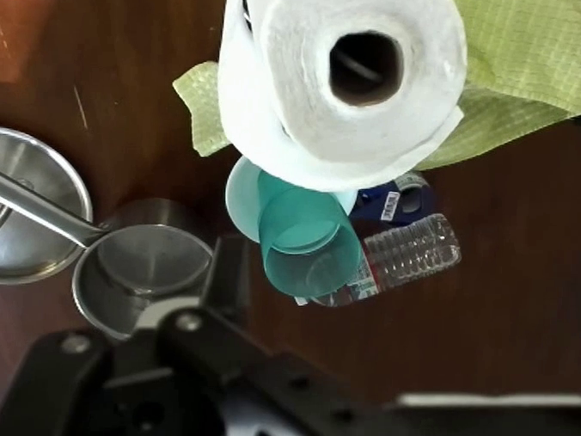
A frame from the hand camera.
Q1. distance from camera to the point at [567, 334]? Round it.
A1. 0.88 metres.

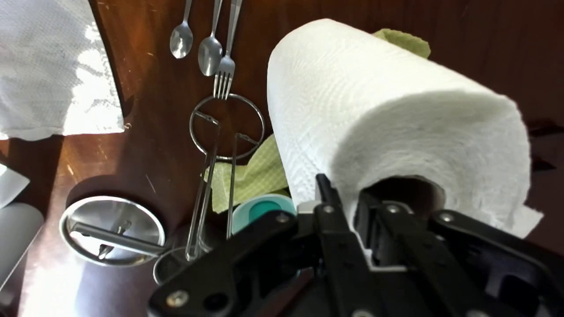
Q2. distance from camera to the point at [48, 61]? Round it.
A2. 0.45 metres.

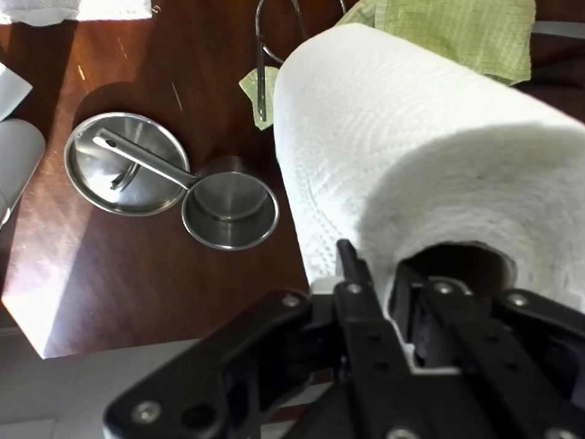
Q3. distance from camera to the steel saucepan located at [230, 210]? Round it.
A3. 0.78 metres.

